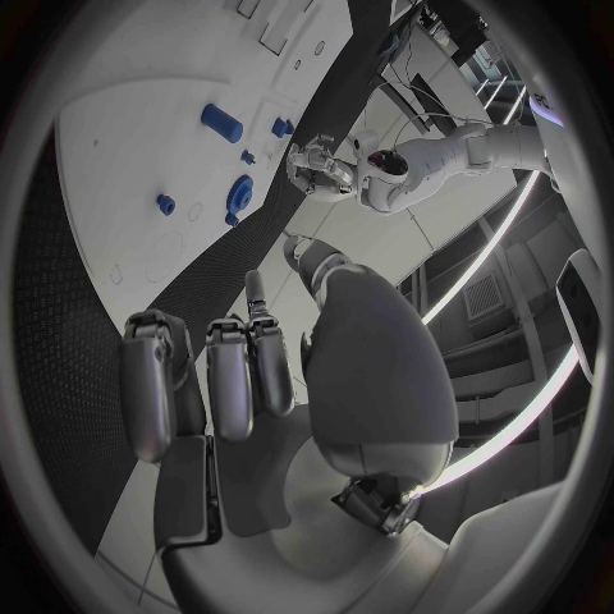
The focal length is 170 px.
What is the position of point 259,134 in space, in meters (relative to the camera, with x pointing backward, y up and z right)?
(-0.209, 0.209, -0.065)

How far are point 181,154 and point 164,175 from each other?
0.023m

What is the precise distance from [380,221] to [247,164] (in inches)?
54.45

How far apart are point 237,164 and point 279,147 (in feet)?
0.418

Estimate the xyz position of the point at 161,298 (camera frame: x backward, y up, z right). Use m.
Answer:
(-0.244, 0.011, -0.244)

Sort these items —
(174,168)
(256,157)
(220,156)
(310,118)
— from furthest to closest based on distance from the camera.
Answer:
(310,118) > (256,157) > (220,156) > (174,168)

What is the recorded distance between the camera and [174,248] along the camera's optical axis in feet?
0.660

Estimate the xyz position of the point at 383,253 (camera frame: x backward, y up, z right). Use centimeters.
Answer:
(-140.3, 37.2, 71.7)

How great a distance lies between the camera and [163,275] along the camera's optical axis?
20.4 cm

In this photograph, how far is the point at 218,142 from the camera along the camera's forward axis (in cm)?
15.3

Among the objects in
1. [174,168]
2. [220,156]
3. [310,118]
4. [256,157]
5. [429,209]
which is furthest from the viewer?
[429,209]

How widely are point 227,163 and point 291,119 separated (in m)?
0.155

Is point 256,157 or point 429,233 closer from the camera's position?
point 256,157

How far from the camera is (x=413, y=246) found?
1332 millimetres

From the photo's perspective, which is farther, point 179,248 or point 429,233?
point 429,233

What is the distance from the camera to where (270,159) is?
299 mm

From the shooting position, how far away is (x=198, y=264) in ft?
1.047

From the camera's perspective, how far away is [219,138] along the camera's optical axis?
15.0 centimetres

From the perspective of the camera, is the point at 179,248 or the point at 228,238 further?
the point at 228,238

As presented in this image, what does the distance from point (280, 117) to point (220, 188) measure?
138mm

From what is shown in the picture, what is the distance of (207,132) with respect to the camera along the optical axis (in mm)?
129

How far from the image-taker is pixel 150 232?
139 millimetres

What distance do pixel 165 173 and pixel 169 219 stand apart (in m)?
0.055
